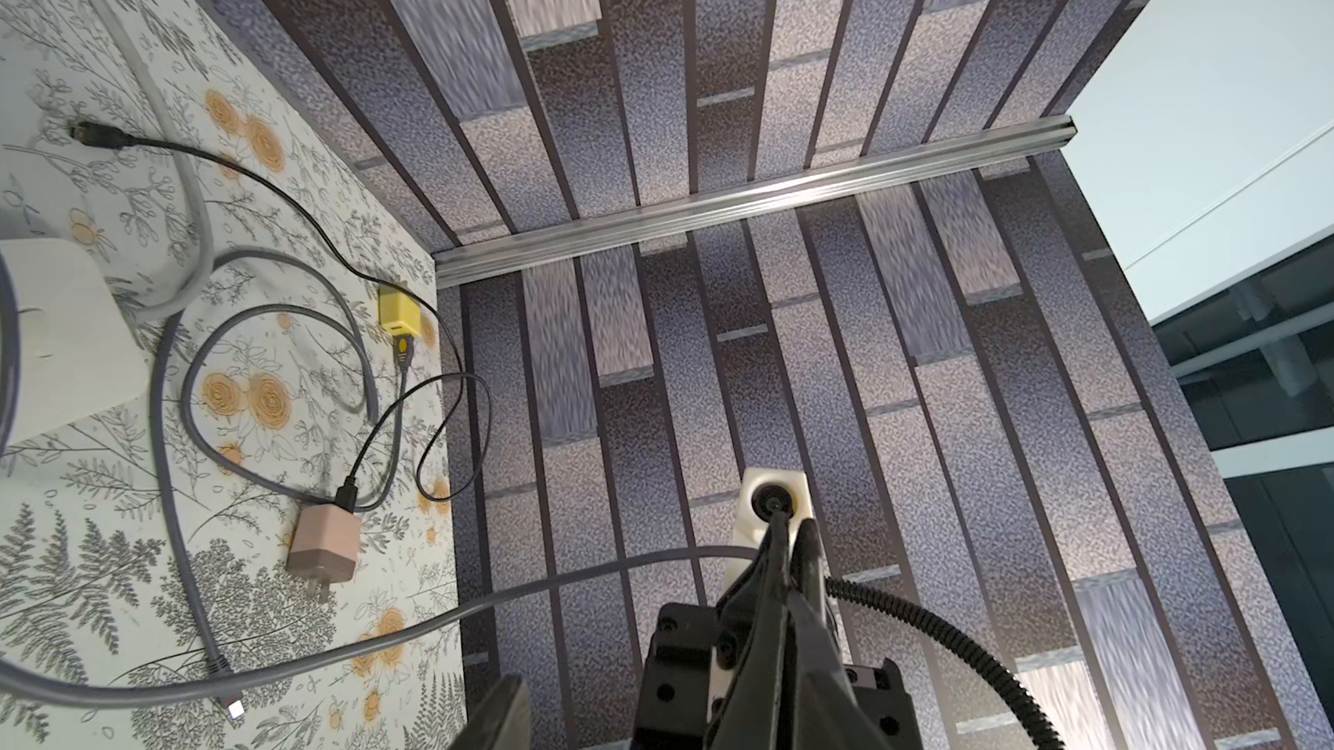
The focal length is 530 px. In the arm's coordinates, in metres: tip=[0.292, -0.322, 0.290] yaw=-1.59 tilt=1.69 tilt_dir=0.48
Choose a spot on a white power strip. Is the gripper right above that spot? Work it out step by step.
White power strip: pixel (83, 370)
Where the gripper would land: left of the picture
Gap right in the picture ≈ -0.128 m, after correcting for the viewing angle (in raw pixels, the point is right of the landing spot)
Gap up in the picture ≈ 0.135 m
Picture right, in the arm's axes = (cos(yaw), sin(yaw)) = (cos(-1.59), sin(-1.59)) = (-0.019, -1.000)
Picture up, in the arm's axes = (-sin(yaw), cos(yaw)) = (1.000, -0.019)
Move = gap right * picture right + gap up * picture up = -0.128 * (-0.019, -1.000) + 0.135 * (1.000, -0.019) = (0.137, 0.125) m
Goal = tip + move = (0.292, -0.322) + (0.137, 0.125) = (0.429, -0.197) m
Distance to move = sqrt(0.137^2 + 0.125^2) = 0.185 m
Lined up (within 0.02 m)? 0.185 >= 0.02, so no
